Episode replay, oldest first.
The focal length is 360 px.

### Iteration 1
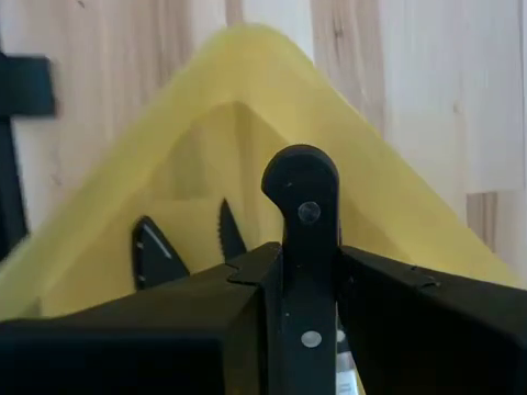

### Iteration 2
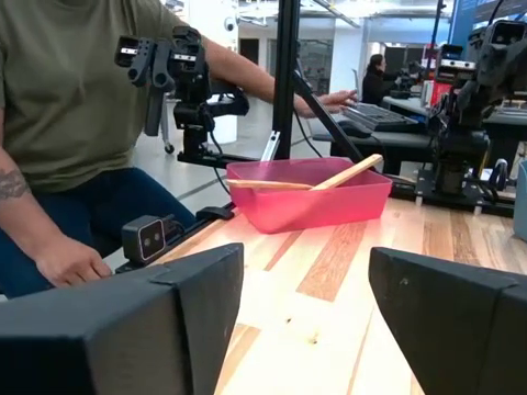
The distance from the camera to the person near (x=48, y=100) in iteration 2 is 63 centimetres.

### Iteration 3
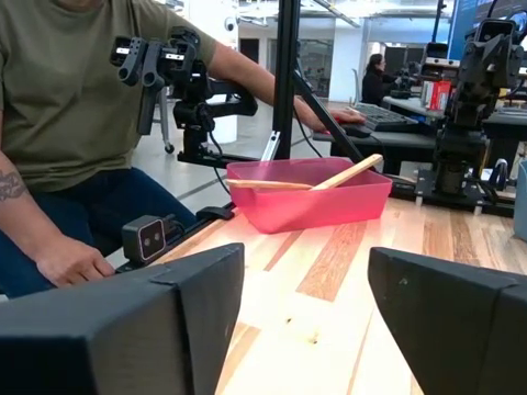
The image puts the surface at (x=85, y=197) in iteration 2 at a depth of 75 centimetres.
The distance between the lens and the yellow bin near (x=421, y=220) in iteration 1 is 20 centimetres.
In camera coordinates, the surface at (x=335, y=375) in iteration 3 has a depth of 30 centimetres.
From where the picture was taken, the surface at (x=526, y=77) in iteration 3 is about 49 centimetres away.
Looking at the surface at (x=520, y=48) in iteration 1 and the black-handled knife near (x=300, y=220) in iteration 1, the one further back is the surface at (x=520, y=48) in iteration 1.
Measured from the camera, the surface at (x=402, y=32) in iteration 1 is 19 centimetres away.
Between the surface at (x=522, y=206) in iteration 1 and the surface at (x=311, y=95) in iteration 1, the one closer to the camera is the surface at (x=311, y=95) in iteration 1.
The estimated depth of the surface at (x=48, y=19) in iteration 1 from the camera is 16 centimetres.
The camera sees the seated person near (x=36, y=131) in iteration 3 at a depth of 67 centimetres.
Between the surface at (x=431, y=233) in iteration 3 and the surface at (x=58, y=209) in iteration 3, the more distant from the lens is the surface at (x=58, y=209) in iteration 3.
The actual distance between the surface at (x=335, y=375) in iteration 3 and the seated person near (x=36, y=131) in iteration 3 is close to 66 centimetres.
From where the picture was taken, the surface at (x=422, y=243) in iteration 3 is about 53 centimetres away.
